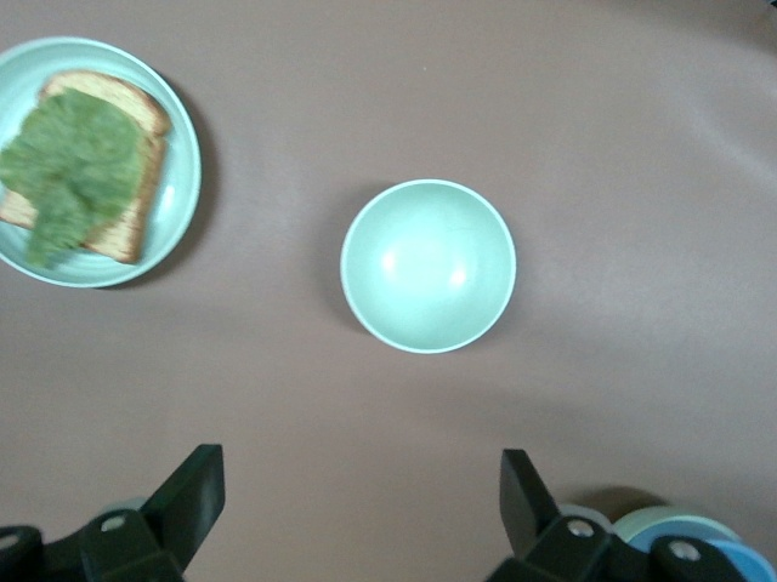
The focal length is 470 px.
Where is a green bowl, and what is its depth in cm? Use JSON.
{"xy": [427, 261], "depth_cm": 40.7}
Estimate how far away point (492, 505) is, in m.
0.44
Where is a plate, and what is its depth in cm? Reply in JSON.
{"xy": [30, 61], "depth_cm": 38.0}
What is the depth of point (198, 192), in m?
0.41
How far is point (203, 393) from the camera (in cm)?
42.3
